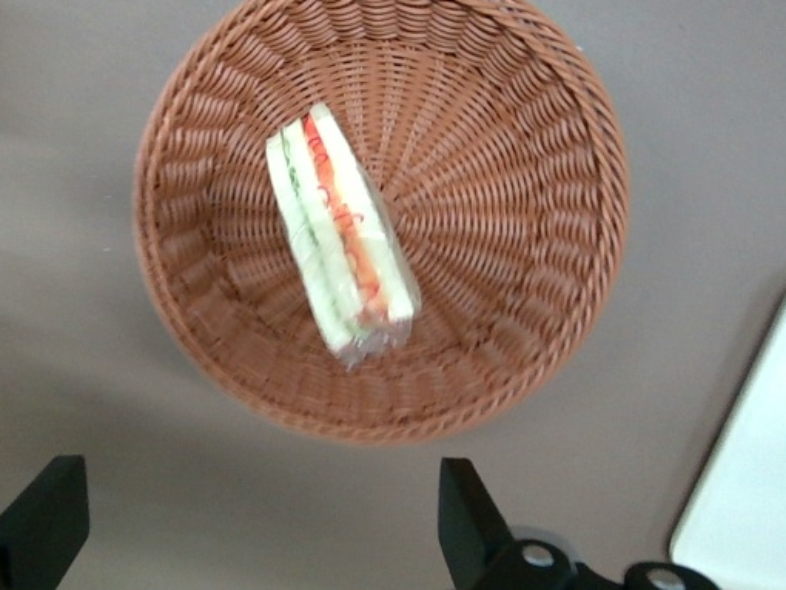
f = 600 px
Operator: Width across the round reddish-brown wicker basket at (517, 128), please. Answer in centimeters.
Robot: 28.9 centimeters
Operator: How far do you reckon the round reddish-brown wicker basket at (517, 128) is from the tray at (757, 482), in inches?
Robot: 12.9 inches
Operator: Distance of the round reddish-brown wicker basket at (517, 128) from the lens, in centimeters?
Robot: 37.4 centimeters
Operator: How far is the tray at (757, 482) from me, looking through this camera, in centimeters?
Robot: 44.5 centimeters
